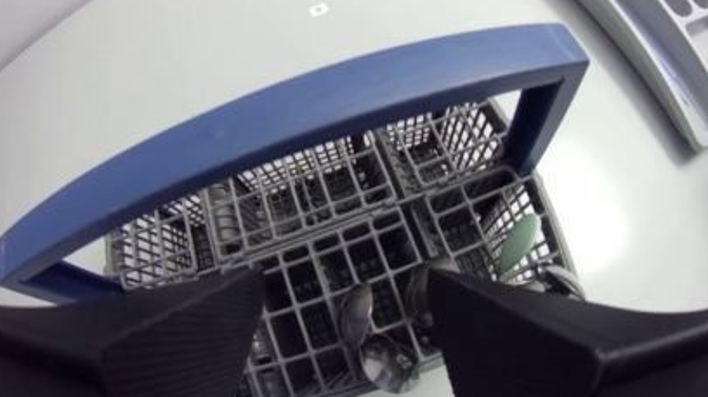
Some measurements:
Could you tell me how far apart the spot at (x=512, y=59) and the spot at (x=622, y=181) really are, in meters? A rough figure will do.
About 0.28 m.

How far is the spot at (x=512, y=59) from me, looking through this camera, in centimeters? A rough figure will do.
Roughly 9 cm from the viewpoint.

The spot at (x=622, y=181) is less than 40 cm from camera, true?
yes

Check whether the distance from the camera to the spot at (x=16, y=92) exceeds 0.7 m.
no

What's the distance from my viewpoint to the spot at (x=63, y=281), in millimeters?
That's 126 mm.

